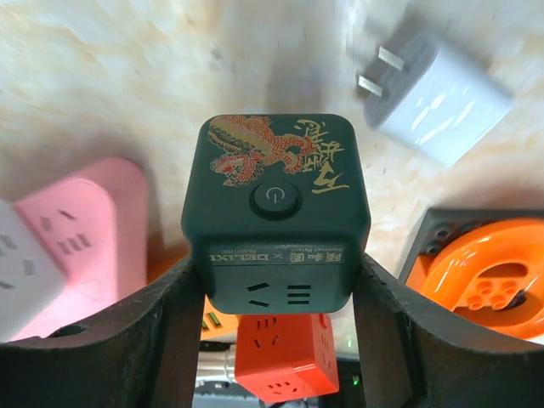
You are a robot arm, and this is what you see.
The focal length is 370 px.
To line the white charger up horizontally with the dark green cube socket in the image, which way should it not slide, right or left?

right

Scanning the photo from the right edge inward, does the white charger show up earlier than the dark green cube socket?

yes

